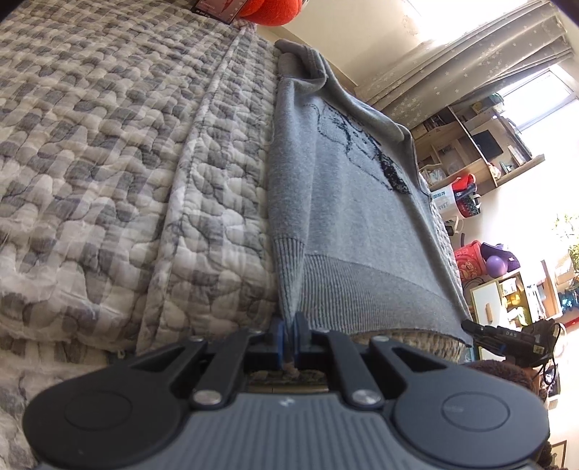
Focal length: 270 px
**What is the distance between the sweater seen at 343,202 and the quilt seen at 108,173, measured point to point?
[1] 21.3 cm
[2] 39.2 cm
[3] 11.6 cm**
[1]

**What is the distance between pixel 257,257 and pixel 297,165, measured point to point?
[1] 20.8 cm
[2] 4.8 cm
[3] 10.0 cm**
[3]

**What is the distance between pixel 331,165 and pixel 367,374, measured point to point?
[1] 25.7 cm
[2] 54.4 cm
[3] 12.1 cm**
[1]

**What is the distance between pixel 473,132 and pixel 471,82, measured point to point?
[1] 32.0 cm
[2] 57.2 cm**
[2]

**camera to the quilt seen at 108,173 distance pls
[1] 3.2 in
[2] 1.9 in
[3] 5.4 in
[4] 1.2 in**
[3]

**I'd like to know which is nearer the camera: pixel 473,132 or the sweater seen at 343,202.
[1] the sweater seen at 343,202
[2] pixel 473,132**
[1]

